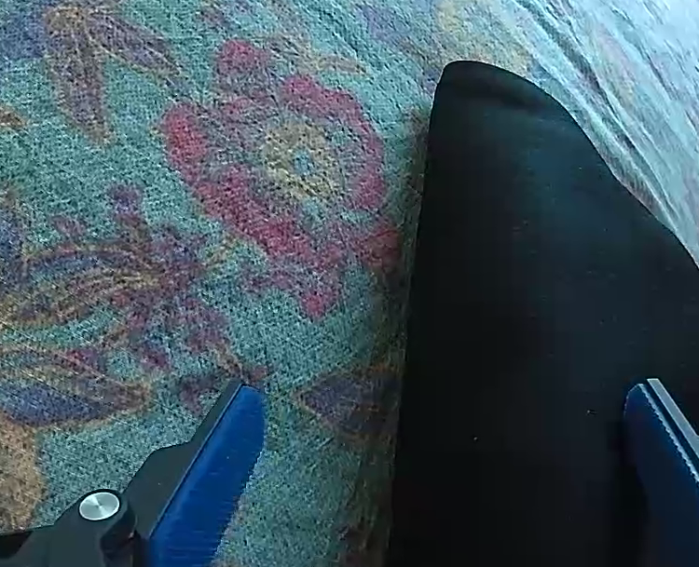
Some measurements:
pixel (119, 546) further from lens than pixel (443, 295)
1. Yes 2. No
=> 2
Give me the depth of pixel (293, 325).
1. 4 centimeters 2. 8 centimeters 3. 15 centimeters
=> 3
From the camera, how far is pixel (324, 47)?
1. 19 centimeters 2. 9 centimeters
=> 1
